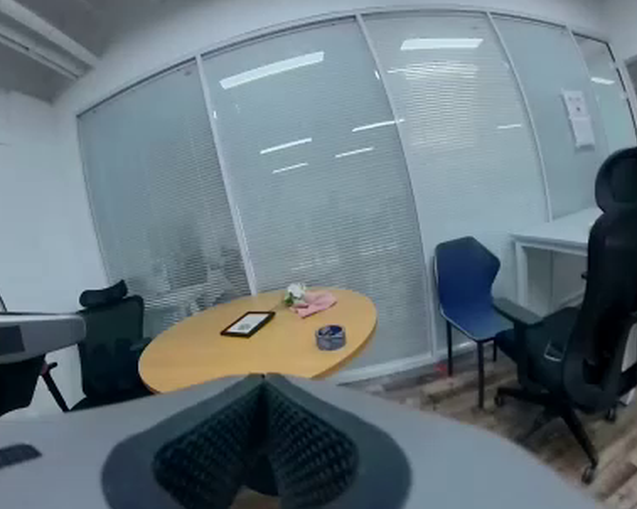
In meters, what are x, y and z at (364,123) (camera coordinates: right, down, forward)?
(0.299, -0.773, 1.446)

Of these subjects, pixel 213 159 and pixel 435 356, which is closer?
pixel 213 159

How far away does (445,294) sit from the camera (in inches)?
57.72

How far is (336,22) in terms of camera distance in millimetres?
1342

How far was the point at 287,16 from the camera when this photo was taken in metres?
1.31

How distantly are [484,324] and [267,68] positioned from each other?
191.5cm

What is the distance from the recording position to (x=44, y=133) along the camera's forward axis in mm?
1106

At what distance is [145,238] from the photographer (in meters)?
1.45

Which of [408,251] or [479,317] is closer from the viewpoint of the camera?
[479,317]

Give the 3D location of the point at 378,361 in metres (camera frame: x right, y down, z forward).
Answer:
(0.417, 0.712, 1.670)

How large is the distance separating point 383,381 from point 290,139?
5.381 feet

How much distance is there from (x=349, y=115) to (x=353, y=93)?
0.15m

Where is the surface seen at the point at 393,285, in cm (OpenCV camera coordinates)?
(46.7, 19.2, 159.4)

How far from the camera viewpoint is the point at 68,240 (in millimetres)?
1237

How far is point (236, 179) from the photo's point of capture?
144.0cm

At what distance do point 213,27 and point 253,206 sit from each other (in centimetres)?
131.3

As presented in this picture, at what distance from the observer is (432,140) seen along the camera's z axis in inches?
58.14

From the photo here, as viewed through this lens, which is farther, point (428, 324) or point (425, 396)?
point (428, 324)

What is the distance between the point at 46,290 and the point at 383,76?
2532mm

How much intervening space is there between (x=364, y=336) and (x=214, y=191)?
1.21 metres

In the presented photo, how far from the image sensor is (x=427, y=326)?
1654 mm
